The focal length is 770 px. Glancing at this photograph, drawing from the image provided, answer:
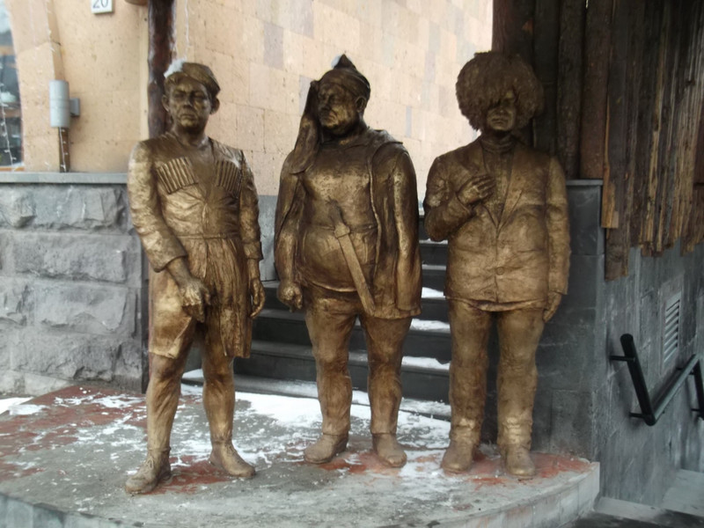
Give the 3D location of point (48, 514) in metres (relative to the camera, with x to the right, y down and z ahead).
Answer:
(-1.34, 1.11, 3.39)

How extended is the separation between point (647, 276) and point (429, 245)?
67.7 inches

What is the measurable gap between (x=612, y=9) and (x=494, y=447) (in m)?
2.44

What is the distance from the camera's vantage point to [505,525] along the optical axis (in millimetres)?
3469

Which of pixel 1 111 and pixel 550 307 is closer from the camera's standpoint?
pixel 550 307

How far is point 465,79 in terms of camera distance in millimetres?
3744

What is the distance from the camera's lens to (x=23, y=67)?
19.2ft

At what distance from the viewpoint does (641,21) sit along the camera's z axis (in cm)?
429

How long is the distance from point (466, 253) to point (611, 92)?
117 centimetres

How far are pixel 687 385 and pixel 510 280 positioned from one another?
14.3 ft

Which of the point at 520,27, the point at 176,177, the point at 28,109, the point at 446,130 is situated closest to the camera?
the point at 176,177

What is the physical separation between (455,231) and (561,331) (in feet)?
2.85

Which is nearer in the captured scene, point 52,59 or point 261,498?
point 261,498

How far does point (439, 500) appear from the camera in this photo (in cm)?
353

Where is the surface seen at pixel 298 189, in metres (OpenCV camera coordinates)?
(-0.27, -0.38, 3.88)

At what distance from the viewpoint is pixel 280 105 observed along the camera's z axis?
696cm

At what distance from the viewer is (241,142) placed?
21.5ft

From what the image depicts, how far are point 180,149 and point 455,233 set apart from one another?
1405 mm

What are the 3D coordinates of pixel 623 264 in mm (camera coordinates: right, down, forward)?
(1486, 2, 4191)

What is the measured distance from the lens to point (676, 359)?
21.5 feet

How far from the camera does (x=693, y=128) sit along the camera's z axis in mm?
5832

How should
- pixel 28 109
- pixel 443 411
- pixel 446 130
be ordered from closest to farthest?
1. pixel 443 411
2. pixel 28 109
3. pixel 446 130

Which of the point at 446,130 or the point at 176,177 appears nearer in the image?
the point at 176,177
